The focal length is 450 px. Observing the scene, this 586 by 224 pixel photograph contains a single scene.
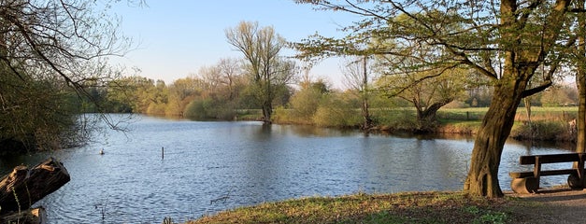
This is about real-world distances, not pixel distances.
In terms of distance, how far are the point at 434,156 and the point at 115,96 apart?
16524 mm

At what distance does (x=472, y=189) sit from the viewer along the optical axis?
332 inches

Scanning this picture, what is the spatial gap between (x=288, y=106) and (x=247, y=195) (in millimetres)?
41897

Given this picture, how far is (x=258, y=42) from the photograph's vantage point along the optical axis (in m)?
54.7

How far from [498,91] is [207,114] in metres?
61.0

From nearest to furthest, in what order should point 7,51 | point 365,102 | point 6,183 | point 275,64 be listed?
point 6,183, point 7,51, point 365,102, point 275,64

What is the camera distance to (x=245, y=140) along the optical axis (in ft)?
107

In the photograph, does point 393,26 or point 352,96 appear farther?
point 352,96

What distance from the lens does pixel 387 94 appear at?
9.75m

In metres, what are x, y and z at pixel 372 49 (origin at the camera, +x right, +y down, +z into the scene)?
(1.45, -1.15, 8.14)

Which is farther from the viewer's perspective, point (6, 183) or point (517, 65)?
point (517, 65)

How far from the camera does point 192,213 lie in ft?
38.4

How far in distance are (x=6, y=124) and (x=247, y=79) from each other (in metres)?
46.8

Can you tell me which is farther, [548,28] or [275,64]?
[275,64]

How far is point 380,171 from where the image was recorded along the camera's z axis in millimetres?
17815

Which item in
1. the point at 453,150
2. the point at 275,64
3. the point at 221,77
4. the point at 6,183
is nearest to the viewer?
the point at 6,183

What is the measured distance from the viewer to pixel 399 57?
29.9ft

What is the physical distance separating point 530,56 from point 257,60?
48.4m

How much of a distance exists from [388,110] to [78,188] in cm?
3046

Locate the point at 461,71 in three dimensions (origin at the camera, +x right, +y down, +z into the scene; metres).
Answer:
(4.15, -1.00, 10.99)

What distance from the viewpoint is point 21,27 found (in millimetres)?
5980

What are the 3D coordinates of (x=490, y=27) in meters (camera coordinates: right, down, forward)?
(3.33, -1.43, 7.53)

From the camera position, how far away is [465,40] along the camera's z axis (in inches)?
285
